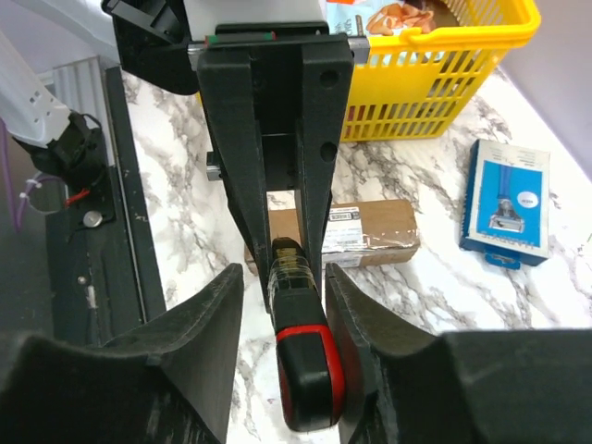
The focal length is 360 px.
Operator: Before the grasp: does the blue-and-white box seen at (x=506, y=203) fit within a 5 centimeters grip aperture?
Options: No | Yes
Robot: No
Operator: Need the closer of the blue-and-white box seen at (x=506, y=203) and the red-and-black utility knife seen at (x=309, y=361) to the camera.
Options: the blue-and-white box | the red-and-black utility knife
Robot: the red-and-black utility knife
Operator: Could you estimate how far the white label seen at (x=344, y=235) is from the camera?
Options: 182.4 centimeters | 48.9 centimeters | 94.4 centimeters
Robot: 48.9 centimeters
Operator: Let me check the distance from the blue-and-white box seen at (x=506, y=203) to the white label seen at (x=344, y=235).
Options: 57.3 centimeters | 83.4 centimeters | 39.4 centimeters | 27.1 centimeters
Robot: 27.1 centimeters
